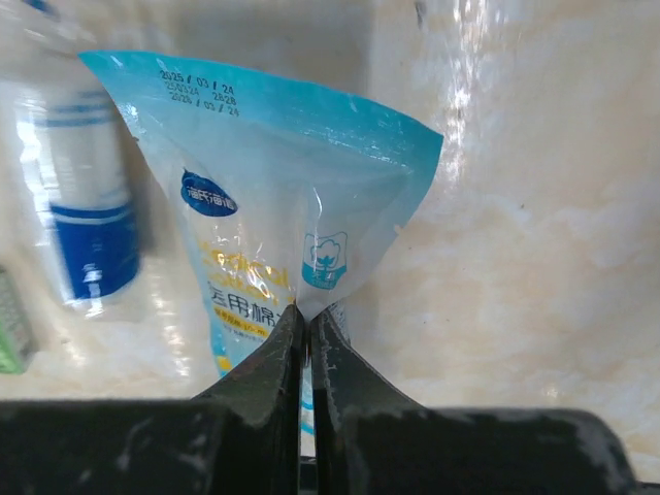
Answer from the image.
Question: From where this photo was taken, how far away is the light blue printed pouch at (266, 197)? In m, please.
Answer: 0.132 metres

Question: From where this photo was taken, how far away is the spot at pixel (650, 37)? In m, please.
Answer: 0.126 metres

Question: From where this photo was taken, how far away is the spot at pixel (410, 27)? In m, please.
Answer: 0.128 metres

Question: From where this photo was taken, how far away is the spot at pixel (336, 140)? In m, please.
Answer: 0.117 metres

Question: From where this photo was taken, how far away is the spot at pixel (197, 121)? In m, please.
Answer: 0.123 metres

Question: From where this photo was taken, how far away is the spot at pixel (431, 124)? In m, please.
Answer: 0.144 metres

